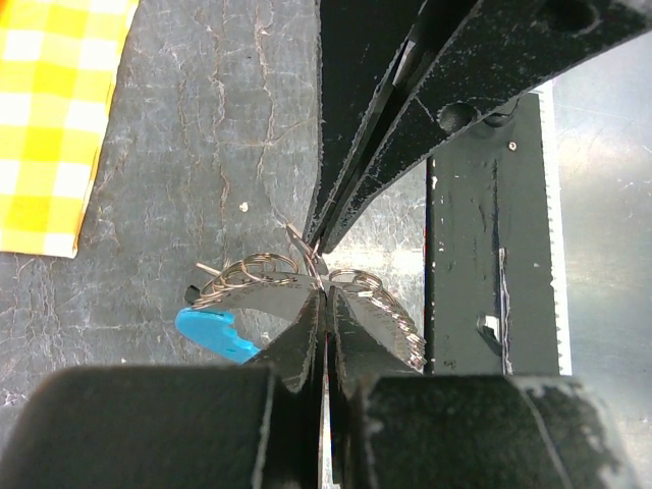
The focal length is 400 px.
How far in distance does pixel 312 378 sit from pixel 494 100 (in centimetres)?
6.5

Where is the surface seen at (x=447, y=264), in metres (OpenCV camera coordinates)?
(0.096, 0.015, 0.331)

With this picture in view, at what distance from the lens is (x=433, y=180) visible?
34.5 centimetres

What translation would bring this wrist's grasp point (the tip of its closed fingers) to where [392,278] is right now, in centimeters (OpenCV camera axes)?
(5.0, 0.7, 17.0)

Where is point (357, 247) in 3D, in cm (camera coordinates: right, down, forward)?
(2.0, 0.1, 31.9)

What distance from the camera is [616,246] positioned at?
0.37 m

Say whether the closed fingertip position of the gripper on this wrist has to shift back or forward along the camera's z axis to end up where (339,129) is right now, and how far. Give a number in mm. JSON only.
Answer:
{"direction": "back", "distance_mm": 48}

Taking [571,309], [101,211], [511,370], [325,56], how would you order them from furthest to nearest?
[571,309] → [511,370] → [101,211] → [325,56]

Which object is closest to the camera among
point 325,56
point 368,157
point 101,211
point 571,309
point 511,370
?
point 325,56

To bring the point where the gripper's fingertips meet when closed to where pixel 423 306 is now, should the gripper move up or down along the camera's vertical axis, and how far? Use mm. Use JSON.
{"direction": "down", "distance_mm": 29}

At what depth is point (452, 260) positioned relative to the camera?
333 millimetres

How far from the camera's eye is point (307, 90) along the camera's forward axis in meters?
0.34

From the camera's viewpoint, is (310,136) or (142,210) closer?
(142,210)

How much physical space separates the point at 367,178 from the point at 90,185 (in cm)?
24.7

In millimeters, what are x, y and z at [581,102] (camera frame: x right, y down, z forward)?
(250, -144, 396)

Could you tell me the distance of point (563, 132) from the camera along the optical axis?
1.258 feet

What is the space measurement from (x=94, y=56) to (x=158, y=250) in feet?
0.51

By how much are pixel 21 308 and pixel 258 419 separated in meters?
0.30

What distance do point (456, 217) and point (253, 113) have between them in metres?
0.19

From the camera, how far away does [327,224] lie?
0.449 ft

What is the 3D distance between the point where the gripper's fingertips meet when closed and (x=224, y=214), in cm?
17.7

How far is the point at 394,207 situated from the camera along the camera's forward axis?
13.09 inches

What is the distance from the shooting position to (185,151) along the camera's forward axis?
30.4 cm

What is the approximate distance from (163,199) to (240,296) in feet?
0.52

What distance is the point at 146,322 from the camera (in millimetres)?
275

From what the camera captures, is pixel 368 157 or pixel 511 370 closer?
pixel 368 157
